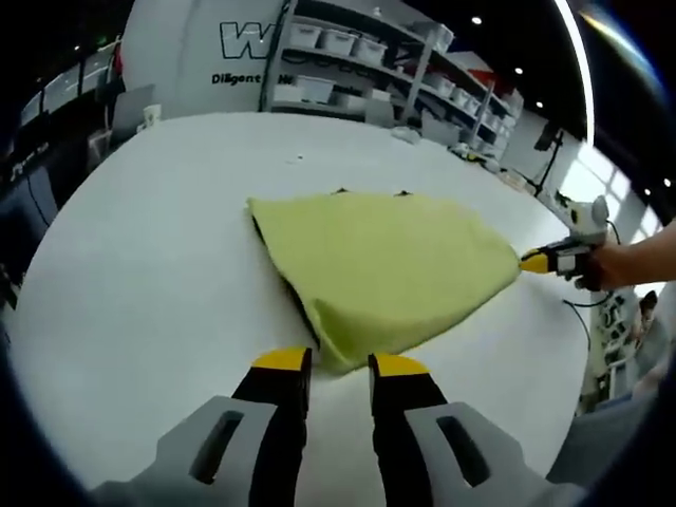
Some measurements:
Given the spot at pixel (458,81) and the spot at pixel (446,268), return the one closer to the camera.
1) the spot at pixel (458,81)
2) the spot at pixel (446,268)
2) the spot at pixel (446,268)

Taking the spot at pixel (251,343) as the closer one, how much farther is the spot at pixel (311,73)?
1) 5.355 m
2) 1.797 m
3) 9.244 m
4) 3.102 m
2) 1.797 m

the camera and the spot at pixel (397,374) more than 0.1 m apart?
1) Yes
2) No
2) No

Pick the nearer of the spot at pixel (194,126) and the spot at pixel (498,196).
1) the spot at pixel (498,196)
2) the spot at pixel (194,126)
2) the spot at pixel (194,126)

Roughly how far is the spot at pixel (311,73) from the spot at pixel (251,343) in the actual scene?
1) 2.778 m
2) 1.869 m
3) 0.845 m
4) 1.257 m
1) 2.778 m

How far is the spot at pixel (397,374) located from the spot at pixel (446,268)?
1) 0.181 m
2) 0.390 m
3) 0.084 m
1) 0.181 m

